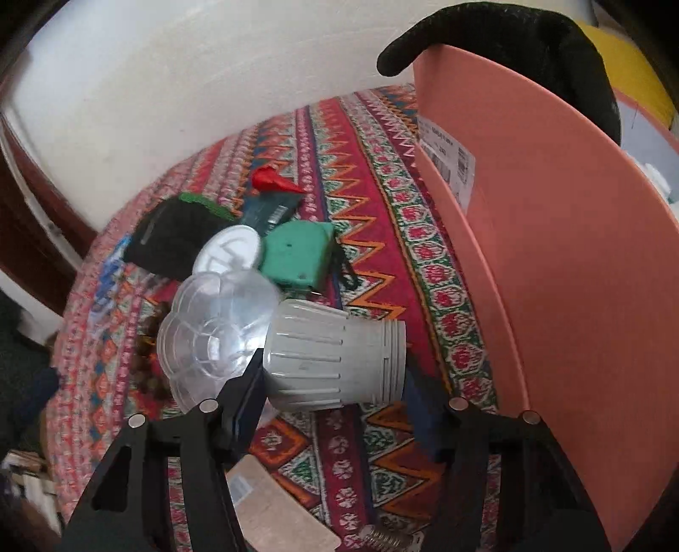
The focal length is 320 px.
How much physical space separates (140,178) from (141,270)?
0.945 feet

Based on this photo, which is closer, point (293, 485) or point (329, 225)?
point (293, 485)

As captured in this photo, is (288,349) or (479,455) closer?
(479,455)

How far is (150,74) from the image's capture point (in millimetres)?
394

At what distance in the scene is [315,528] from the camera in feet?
0.499

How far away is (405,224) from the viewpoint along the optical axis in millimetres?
251

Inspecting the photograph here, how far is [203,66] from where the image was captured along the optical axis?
16.62 inches

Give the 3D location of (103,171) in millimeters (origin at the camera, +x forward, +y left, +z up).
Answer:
(525, 578, 298)

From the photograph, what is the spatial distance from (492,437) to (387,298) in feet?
0.535

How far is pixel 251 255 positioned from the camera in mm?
249

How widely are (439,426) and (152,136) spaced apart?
0.729 m

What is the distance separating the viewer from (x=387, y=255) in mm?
240

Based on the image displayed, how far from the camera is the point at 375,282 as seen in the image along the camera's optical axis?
0.231m

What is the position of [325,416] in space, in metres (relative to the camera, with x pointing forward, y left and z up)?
(0.189, 0.012, -0.078)

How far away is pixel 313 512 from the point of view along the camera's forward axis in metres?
0.158

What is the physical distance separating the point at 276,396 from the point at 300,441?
0.353 feet

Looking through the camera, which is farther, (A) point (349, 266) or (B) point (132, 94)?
(B) point (132, 94)
